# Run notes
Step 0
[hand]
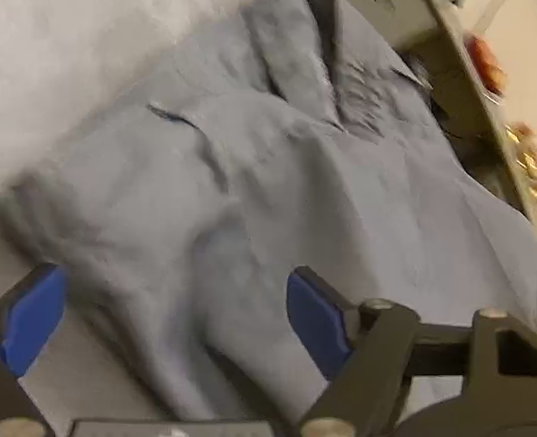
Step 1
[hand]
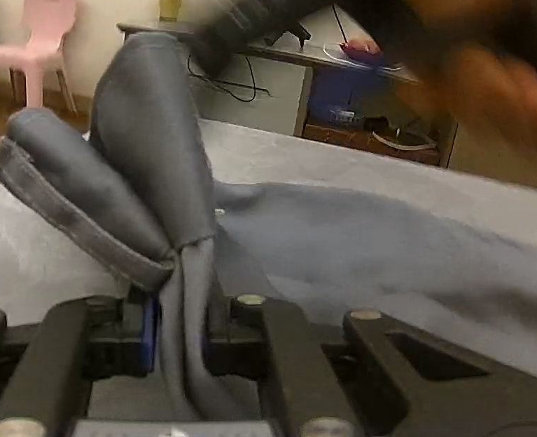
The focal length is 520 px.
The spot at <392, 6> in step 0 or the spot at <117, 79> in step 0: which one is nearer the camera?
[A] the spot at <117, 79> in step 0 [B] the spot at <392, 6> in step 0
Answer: A
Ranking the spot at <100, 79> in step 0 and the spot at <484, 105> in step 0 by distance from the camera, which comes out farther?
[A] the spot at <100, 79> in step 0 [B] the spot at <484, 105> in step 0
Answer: B
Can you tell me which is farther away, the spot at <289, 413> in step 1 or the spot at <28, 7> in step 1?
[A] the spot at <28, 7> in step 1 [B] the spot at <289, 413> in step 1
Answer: A
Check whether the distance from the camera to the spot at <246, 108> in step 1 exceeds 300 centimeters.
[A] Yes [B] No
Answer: B
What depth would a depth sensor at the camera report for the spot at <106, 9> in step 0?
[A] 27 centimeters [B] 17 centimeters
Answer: A
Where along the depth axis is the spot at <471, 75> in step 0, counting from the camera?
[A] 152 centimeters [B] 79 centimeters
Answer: A
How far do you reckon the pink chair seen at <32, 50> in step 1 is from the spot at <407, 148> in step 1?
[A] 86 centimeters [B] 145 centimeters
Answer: B
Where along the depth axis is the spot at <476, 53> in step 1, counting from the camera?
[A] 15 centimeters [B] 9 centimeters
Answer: A
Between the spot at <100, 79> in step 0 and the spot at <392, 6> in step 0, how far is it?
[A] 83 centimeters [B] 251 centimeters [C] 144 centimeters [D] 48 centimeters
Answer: C
